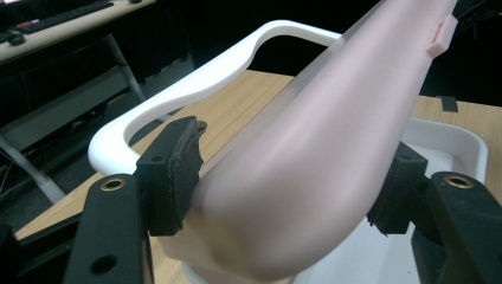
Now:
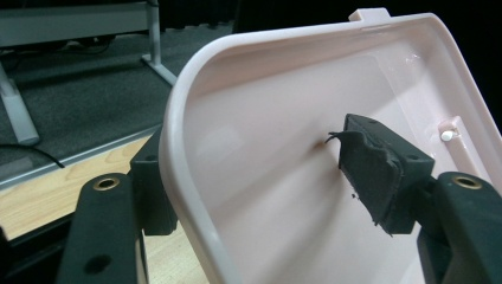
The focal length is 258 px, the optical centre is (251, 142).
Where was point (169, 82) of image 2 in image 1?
[162, 121]
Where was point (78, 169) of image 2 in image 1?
[80, 189]
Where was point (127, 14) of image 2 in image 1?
[106, 82]
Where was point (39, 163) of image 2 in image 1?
hidden
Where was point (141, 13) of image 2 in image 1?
[117, 76]
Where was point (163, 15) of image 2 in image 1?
[139, 69]
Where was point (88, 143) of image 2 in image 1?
hidden
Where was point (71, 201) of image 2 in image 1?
[79, 206]
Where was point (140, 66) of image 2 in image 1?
hidden
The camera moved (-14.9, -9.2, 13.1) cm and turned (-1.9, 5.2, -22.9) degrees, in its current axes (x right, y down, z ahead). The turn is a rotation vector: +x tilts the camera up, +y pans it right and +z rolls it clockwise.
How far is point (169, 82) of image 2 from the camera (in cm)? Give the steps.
Same point in image 1: (162, 121)
Lens distortion: small
With the camera's turn undone = (162, 121) rotated by (1.9, -5.2, 22.9) degrees = (153, 73)
Shift in x = 153 − 169 = -16 px
Pixels from centre = 153 − 251 = -98 px
Depth = (focal length × move right − pixels from centre × move ahead) ÷ shift = (258 × (-14.9) − (-98) × 13.1) ÷ (-16) = (-3844.2 − (-1283.8)) ÷ (-16) = -2560.4 ÷ (-16) = 160.0 cm
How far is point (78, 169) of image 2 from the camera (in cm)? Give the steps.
Same point in image 1: (80, 189)
Lens distortion: small
With the camera's turn undone = (80, 189) rotated by (1.9, -5.2, 22.9) degrees = (41, 104)
Shift in y = 104 − 169 = -65 px
Pixels from centre = 104 − 142 = -38 px
Depth = (focal length × move down − pixels from centre × move ahead) ÷ shift = (258 × (-9.2) − (-38) × 13.1) ÷ (-65) = (-2373.6 − (-497.8)) ÷ (-65) = -1875.8 ÷ (-65) = 28.9 cm
